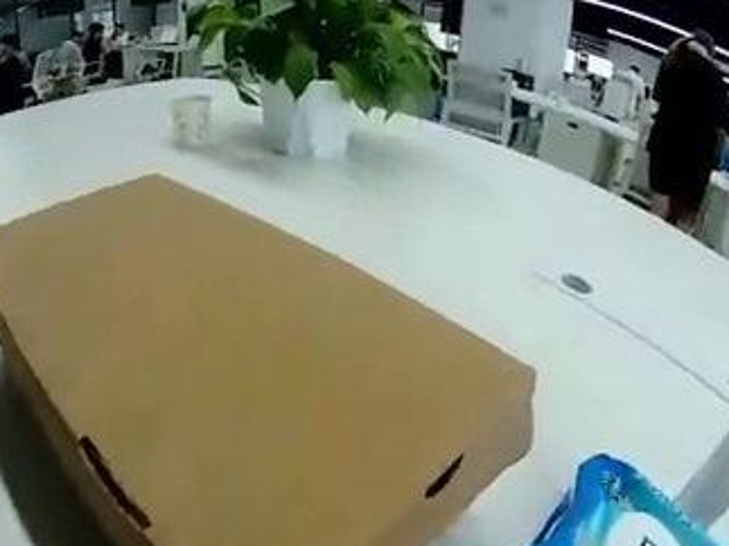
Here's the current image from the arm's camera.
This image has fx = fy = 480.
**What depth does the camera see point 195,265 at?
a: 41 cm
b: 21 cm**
b

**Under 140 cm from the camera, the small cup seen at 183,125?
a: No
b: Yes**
b

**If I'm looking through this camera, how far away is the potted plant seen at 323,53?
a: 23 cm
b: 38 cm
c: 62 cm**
c

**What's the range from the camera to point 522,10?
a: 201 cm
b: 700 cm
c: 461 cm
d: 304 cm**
c

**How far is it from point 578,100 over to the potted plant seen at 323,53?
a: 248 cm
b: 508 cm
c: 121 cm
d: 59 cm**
b

